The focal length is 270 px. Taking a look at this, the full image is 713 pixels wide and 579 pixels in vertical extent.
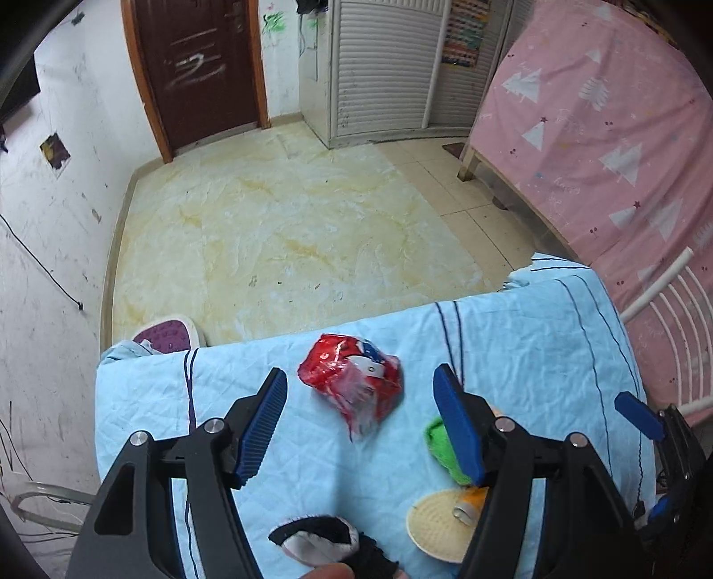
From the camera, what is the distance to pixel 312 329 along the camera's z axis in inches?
40.07

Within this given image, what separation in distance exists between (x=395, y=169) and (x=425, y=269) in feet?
2.516

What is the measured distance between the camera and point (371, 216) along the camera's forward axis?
1.316 metres

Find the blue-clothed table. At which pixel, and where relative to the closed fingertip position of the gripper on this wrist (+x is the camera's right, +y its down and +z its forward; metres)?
(535, 356), offset (0.155, 0.012, 0.070)

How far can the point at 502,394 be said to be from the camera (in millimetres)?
186

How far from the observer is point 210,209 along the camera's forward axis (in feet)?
4.265

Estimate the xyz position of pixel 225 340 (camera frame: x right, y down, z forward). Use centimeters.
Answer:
(-51.5, 14.3, 96.9)

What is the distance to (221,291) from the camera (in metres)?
1.068

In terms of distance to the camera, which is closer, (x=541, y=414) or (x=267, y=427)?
(x=267, y=427)

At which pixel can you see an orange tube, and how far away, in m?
(473, 499), 0.127 m

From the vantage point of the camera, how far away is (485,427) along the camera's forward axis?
75mm

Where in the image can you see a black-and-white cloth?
(321,541)

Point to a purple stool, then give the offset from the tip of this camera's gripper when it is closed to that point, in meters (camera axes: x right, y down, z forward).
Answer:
[167,332], offset (-0.732, 0.077, 0.733)

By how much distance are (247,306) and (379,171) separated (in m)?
1.091

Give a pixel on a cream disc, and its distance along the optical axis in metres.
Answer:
(439, 526), 0.116 metres

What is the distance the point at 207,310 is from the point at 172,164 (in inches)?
57.15

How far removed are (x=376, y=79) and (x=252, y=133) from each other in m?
1.051

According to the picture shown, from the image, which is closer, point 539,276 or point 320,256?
point 539,276

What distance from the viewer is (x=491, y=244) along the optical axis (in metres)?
1.292

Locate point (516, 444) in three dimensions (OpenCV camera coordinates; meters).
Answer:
(0.046, 0.042, 0.063)

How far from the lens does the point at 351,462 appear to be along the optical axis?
16.0 centimetres

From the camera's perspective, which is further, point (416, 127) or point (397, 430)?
point (416, 127)

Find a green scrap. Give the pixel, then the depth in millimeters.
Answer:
[439, 441], 147 millimeters
